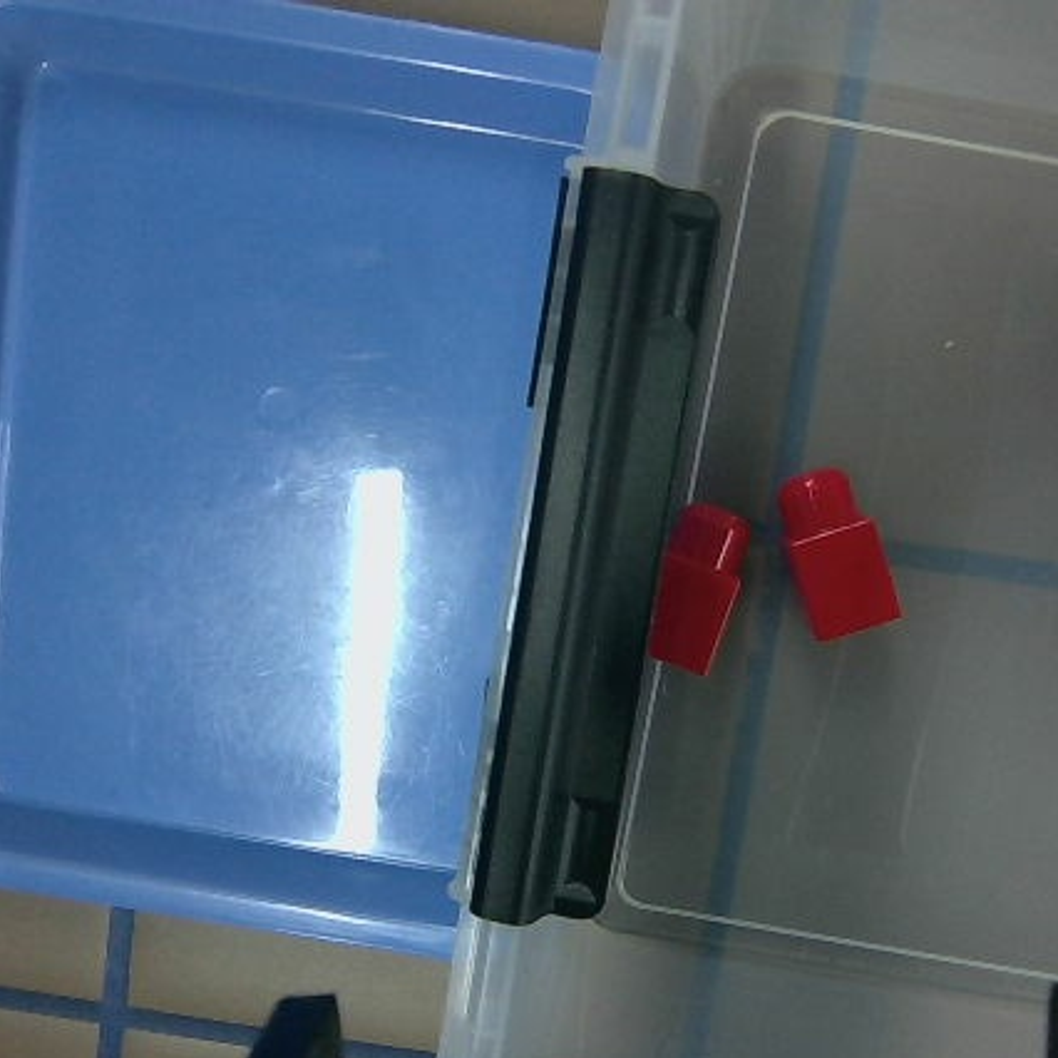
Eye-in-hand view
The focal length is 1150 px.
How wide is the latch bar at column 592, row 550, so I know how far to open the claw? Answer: 33 millimetres
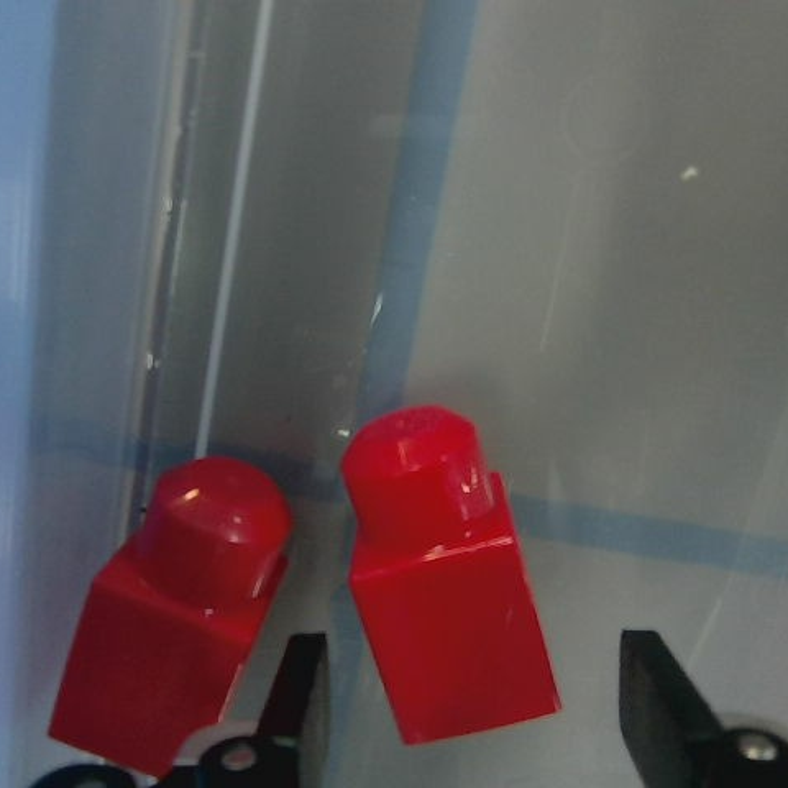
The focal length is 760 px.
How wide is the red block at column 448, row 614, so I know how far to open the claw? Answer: 32 millimetres
